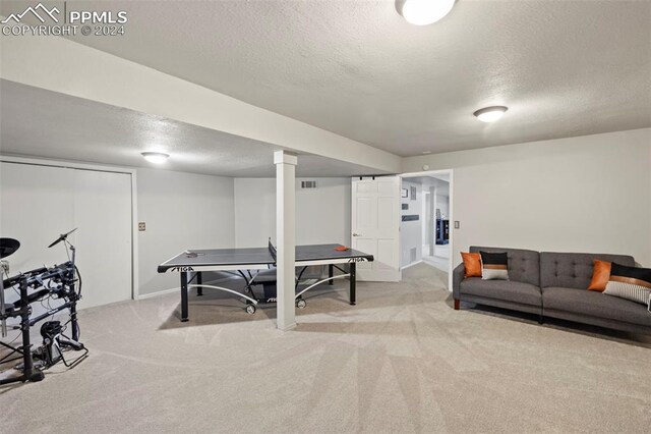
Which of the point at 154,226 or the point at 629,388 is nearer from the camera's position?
the point at 629,388

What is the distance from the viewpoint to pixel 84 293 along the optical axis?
4137mm

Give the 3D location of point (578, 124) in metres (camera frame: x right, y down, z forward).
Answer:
(2.95, -1.08, 3.36)

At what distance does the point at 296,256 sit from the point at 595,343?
3434 mm

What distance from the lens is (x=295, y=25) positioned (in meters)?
1.53

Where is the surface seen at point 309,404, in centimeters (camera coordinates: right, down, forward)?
(-11, 133, 203)

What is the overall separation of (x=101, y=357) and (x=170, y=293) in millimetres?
2278

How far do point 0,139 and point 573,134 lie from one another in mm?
6549

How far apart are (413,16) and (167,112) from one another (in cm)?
175

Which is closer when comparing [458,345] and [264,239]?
[458,345]

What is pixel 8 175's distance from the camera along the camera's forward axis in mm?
3494

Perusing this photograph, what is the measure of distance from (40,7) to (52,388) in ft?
8.65

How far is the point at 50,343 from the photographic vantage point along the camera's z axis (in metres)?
2.59

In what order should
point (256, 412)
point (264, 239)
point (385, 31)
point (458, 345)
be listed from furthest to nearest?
point (264, 239) → point (458, 345) → point (256, 412) → point (385, 31)

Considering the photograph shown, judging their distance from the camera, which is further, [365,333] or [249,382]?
[365,333]

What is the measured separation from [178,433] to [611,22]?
340cm

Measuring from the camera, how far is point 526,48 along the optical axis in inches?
69.8

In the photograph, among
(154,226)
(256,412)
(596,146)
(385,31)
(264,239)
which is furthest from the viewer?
(264,239)

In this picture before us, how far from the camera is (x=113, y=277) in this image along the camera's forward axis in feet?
14.5

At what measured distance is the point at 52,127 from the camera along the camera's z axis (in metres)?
2.42

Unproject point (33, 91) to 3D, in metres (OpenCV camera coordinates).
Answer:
(-1.66, -0.71, 1.63)

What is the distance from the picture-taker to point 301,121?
3.22 metres

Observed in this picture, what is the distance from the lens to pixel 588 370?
8.03 feet
